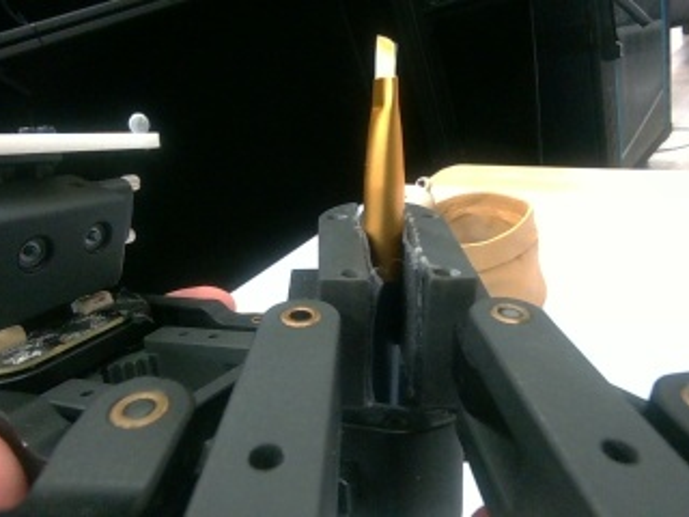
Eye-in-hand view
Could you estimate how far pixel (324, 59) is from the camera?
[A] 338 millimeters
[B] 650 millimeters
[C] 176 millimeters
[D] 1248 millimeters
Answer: D
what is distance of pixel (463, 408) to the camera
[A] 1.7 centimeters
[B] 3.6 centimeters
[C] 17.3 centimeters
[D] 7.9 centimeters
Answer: D
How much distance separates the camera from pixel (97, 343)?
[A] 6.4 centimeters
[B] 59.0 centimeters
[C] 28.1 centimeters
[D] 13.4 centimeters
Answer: D
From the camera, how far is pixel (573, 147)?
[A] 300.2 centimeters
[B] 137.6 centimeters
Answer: B
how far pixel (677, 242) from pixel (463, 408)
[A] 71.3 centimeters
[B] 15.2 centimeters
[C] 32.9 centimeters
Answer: C
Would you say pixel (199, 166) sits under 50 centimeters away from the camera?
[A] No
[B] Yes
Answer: A
